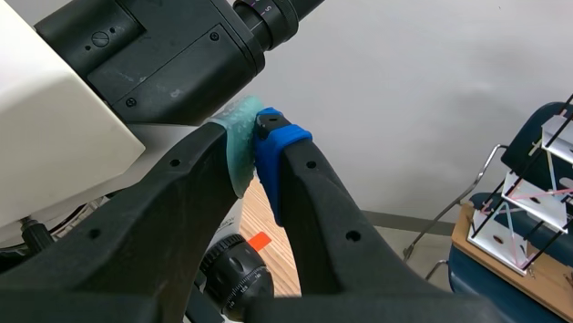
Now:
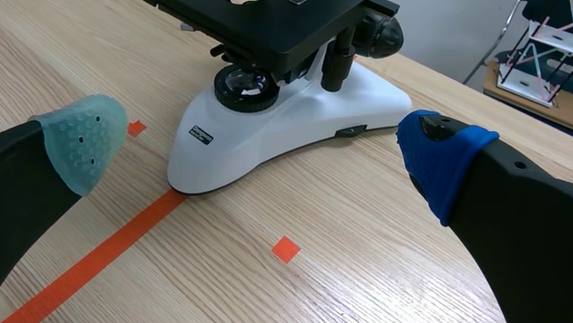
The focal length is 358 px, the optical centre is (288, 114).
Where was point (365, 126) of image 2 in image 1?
out of view
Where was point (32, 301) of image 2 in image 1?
out of view
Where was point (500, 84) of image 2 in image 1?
[471, 238]
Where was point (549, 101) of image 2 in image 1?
[524, 269]
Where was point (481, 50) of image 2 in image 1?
[461, 182]
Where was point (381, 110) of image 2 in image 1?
out of view
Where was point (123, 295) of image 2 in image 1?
out of view
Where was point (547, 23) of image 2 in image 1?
[524, 178]
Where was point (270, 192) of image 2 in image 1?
out of view
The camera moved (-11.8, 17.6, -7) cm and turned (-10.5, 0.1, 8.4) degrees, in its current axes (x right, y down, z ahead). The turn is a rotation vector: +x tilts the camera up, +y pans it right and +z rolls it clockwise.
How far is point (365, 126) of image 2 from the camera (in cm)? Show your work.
Match in image 1: out of view, so can't triangulate
Depth by eye ≈ 42.5 cm
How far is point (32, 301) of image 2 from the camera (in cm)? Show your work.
Match in image 1: out of view, so can't triangulate
Depth by eye ≈ 26.9 cm
